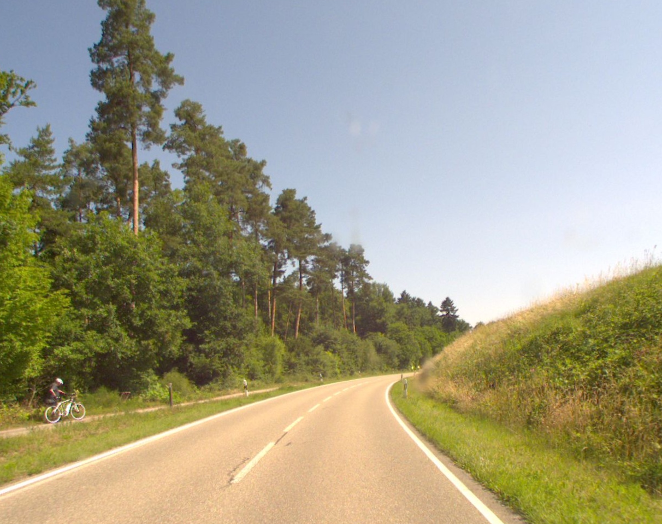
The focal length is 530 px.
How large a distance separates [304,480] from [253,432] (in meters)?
5.64

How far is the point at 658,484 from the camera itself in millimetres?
6168

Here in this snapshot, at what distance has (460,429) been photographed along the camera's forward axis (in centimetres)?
1126

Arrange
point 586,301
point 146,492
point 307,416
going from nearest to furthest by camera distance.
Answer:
1. point 146,492
2. point 307,416
3. point 586,301

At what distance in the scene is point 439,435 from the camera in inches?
401

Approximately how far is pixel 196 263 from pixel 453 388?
84.9ft

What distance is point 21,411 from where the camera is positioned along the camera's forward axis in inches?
798

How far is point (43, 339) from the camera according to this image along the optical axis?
71.3 ft

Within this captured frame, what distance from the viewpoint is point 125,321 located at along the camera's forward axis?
28.8 m

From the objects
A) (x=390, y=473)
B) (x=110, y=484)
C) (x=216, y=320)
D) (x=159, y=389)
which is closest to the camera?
(x=110, y=484)

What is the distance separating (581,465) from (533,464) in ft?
2.35

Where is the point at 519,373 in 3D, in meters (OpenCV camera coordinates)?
(5.68, 3.34, 15.84)

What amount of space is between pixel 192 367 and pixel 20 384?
17.2m

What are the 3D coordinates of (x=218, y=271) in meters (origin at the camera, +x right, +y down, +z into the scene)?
(-8.84, 0.83, 41.63)

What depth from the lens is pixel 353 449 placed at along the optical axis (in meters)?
9.45

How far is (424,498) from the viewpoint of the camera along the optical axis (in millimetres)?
5799

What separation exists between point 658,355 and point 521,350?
8779 mm

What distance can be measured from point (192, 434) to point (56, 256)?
19.0m

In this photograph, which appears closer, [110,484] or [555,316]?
[110,484]

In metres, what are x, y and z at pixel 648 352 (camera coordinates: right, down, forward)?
(5.63, 1.61, 9.44)

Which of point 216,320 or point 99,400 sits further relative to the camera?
point 216,320

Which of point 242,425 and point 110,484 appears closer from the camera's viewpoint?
point 110,484

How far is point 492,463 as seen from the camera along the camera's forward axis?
7.32 metres
